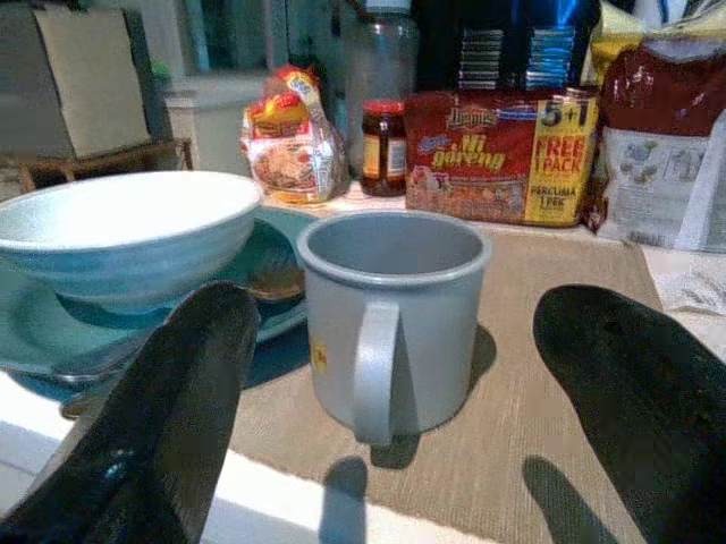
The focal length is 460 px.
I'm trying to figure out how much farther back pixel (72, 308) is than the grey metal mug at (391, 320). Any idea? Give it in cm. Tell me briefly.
10.9 cm farther.
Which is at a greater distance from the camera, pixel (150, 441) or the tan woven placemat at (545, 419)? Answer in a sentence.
I'd go with the tan woven placemat at (545, 419).
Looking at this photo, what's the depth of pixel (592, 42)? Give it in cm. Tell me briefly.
47.2 cm or so.
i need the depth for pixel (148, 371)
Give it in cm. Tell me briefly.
Roughly 6.5 cm from the viewpoint.
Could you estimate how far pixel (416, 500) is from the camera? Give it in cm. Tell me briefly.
About 16.5 cm from the camera.
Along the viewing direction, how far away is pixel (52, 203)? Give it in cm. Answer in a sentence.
Pixel (52, 203) sits about 29.8 cm away.
